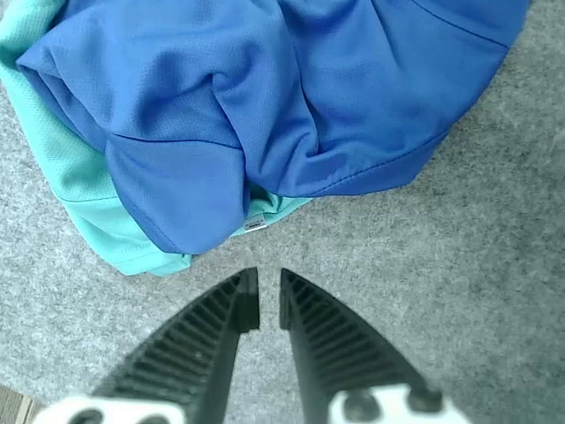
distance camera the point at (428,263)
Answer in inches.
That's 9.8 in.
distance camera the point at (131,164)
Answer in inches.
That's 7.7 in.
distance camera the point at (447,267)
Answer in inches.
That's 9.7 in.
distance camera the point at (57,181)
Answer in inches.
That's 8.1 in.
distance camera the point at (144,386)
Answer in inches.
That's 3.2 in.
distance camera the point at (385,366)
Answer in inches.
That's 3.4 in.
